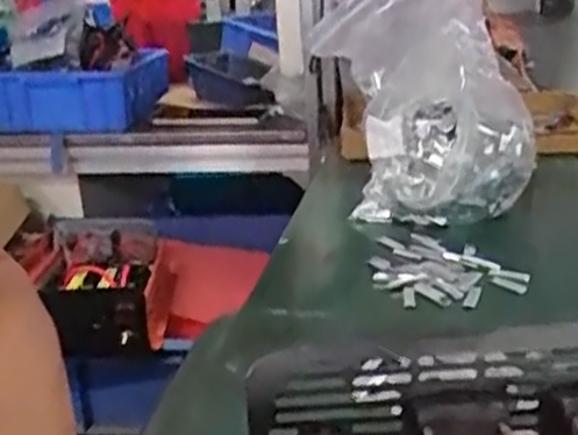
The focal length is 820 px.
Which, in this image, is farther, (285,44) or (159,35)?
(159,35)

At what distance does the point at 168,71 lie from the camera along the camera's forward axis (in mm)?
1173

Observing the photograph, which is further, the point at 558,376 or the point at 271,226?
the point at 271,226

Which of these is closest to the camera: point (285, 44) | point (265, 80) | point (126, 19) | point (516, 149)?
point (516, 149)

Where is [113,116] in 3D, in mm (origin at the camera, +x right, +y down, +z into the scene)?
(-215, -123, 1014)

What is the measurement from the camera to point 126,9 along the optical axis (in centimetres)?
118.2

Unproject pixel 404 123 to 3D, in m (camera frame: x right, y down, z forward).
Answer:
(0.091, -0.074, 0.646)

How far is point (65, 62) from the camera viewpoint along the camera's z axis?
1006 mm

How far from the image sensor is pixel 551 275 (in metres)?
0.701

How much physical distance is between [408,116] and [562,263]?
19.0cm

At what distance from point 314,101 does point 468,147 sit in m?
0.355

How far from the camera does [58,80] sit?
986mm

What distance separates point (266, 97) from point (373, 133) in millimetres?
419

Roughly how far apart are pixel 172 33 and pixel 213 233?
0.948ft

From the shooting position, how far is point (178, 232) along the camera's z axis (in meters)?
1.149

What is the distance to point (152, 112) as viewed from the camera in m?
1.057

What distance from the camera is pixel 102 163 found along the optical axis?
109.3 cm

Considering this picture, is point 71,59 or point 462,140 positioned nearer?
point 462,140

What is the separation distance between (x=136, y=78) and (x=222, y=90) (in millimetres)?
116

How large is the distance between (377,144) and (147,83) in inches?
22.21

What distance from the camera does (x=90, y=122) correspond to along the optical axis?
100.5 centimetres

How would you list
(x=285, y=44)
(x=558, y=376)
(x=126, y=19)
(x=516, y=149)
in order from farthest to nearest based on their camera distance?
(x=126, y=19)
(x=285, y=44)
(x=516, y=149)
(x=558, y=376)

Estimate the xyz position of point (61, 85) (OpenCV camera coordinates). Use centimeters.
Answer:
(-27.1, -15.7, 98.6)
